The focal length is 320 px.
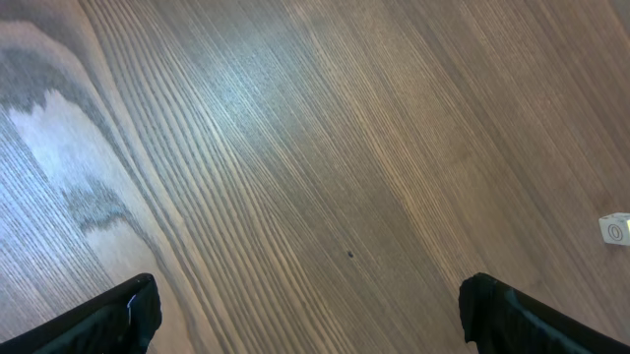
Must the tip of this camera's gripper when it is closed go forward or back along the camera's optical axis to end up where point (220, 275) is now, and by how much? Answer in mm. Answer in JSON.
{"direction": "forward", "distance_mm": 206}

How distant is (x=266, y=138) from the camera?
0.318 meters

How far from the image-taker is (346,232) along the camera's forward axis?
32.3cm

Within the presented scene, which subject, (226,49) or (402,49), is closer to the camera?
(226,49)

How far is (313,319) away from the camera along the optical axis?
12.27 inches

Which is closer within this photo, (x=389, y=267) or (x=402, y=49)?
(x=389, y=267)

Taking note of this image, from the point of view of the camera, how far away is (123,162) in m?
0.295

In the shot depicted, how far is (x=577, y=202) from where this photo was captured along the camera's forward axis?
374 millimetres

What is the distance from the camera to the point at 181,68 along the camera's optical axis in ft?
1.015

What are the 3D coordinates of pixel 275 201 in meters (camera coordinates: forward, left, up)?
(0.314, 0.039, -0.023)

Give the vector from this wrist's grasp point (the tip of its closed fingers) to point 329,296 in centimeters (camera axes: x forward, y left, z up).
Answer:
(22.1, -1.5, -8.4)

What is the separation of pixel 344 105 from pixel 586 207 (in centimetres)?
31.5

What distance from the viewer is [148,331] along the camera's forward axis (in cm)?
8.9

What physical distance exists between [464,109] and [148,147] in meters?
0.333

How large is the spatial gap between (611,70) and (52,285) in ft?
2.156

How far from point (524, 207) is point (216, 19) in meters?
0.391

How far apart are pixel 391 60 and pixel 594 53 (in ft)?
0.892

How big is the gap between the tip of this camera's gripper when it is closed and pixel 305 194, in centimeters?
22.5

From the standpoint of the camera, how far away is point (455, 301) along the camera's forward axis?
0.338 meters

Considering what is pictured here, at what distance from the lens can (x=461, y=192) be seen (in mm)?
349

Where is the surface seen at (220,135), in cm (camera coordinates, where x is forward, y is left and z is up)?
(31.0, 9.3, 4.1)

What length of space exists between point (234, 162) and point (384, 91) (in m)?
0.174

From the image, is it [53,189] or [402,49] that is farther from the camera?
[402,49]

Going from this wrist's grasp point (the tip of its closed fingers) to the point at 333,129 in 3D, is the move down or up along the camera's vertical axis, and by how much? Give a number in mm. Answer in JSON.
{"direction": "up", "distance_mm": 83}

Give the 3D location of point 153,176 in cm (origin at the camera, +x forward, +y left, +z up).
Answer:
(29.8, 15.2, 0.1)
